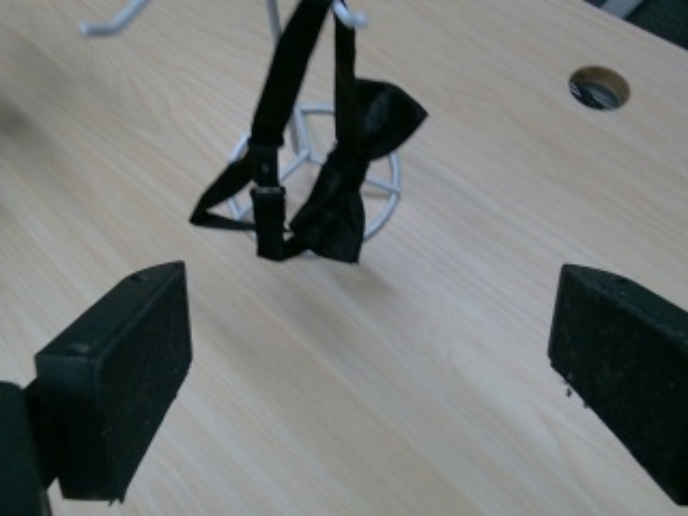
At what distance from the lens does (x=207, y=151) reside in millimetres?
381

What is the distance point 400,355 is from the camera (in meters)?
0.312

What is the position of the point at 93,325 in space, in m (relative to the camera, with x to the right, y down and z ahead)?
(-0.038, 0.010, 0.069)

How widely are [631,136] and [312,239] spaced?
11.28 inches

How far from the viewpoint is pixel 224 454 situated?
11.39 inches

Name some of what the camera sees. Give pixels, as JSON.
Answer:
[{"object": "bow tie", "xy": [347, 181]}]

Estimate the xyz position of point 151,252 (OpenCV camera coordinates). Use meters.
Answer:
(-0.145, -0.004, 0.347)

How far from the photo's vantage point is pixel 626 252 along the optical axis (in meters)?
0.339

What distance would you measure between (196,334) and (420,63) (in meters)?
0.296

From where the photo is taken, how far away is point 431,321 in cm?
32.1

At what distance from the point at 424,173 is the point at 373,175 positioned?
0.040 metres

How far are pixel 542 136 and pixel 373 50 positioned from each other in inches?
6.52

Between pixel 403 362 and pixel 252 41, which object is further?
pixel 252 41

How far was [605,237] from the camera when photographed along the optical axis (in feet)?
1.127

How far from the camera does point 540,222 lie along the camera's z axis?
1.146 ft

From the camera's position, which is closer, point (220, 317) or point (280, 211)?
point (280, 211)

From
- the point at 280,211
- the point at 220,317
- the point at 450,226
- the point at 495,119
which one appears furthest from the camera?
the point at 495,119

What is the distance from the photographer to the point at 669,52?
0.414 meters
